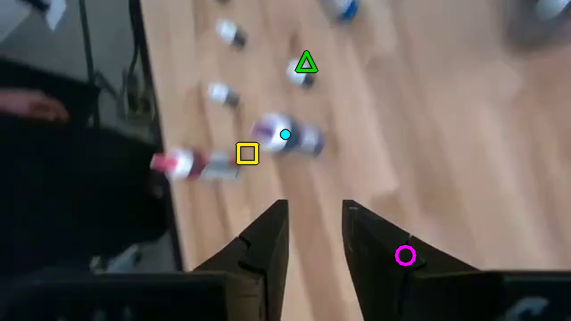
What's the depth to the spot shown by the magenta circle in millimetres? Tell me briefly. Maybe 64 mm.
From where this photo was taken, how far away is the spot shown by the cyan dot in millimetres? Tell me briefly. Looks like 250 mm.
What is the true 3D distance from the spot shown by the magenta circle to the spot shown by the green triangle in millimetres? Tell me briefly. About 317 mm.
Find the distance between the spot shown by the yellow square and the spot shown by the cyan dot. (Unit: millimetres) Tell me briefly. About 140 mm.
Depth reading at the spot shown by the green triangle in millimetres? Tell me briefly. 348 mm, roughly.
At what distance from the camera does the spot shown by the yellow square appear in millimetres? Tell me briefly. 379 mm.
